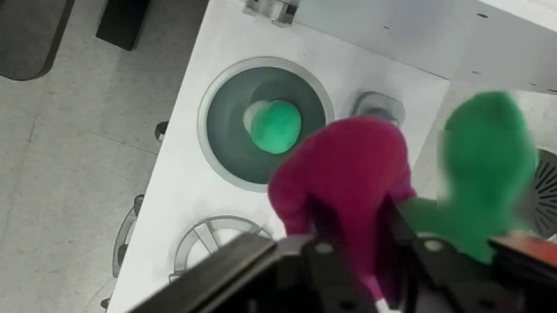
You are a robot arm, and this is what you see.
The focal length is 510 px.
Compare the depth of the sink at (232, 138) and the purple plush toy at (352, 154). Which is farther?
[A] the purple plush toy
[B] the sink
[B] the sink
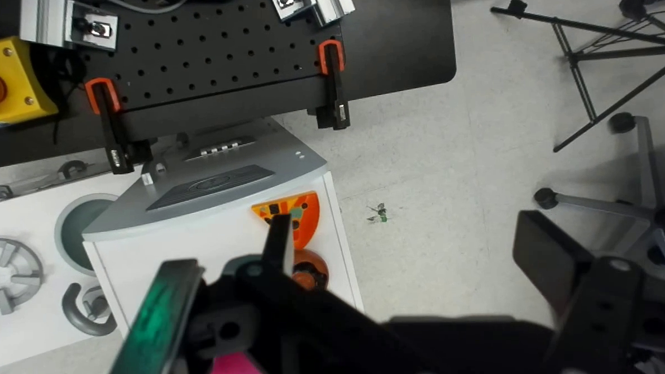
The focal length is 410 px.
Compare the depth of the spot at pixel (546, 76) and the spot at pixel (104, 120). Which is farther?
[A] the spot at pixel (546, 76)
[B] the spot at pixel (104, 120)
[A] the spot at pixel (546, 76)
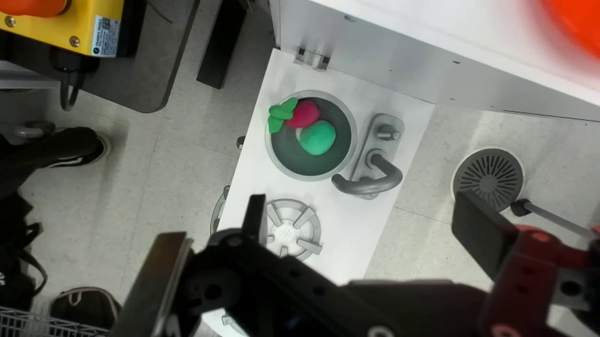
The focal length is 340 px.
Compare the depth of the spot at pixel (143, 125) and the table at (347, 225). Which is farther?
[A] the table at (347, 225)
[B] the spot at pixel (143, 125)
[B] the spot at pixel (143, 125)
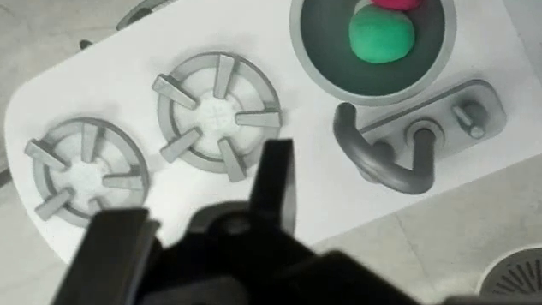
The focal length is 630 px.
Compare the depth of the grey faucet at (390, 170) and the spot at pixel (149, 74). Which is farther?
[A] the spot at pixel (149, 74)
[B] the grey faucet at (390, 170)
[A] the spot at pixel (149, 74)
